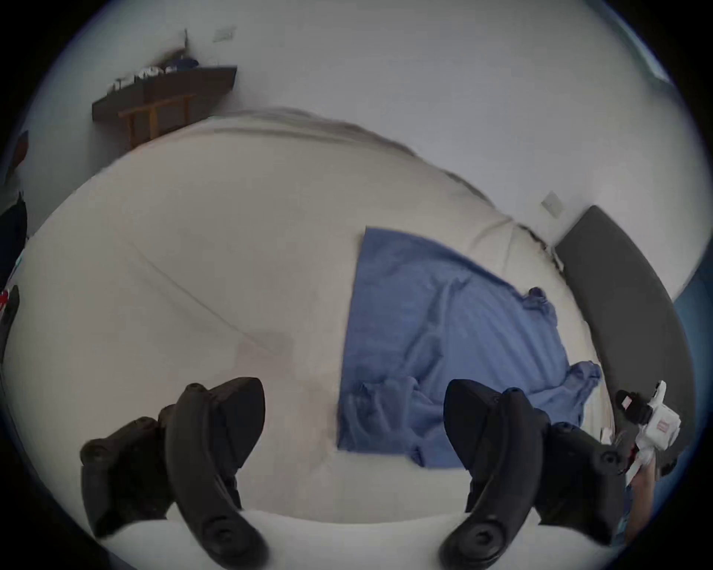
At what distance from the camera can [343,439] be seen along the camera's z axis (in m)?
0.157

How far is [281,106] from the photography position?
826 millimetres

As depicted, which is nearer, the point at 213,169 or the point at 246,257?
the point at 246,257

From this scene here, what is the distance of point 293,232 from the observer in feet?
0.945

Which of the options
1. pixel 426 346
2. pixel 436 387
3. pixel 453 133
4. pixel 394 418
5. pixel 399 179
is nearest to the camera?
pixel 394 418

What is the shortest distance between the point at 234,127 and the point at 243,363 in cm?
72.5

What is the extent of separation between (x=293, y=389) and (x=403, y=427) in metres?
0.112

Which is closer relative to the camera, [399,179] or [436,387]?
[436,387]

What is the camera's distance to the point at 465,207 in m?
0.657

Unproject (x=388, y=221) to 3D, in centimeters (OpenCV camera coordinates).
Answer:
(6.1, -12.4, 39.2)

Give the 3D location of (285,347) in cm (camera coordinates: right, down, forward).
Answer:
(-7.0, 6.0, 19.3)

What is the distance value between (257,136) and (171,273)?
0.520m

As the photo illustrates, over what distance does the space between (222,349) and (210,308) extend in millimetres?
48

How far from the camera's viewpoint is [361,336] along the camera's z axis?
228 mm

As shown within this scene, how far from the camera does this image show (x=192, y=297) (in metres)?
0.182

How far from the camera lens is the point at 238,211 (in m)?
0.276

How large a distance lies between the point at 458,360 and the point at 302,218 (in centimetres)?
30.5

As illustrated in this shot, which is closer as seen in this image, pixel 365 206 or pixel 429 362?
pixel 429 362

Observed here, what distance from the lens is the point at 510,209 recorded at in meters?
0.981

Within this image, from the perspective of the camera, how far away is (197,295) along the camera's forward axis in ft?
0.611

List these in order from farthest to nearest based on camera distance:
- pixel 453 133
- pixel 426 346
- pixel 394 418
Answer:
pixel 453 133, pixel 426 346, pixel 394 418

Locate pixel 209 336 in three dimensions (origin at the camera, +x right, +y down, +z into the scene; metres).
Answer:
(-0.143, 0.049, 0.169)

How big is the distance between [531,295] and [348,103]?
111.3cm
